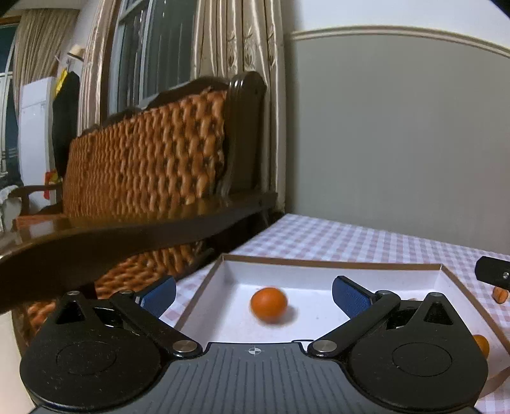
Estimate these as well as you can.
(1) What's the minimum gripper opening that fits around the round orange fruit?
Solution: ~4 centimetres
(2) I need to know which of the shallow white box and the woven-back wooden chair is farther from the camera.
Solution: the woven-back wooden chair
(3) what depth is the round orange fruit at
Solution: ~24 centimetres
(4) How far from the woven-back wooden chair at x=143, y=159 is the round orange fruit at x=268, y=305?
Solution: ~67 centimetres
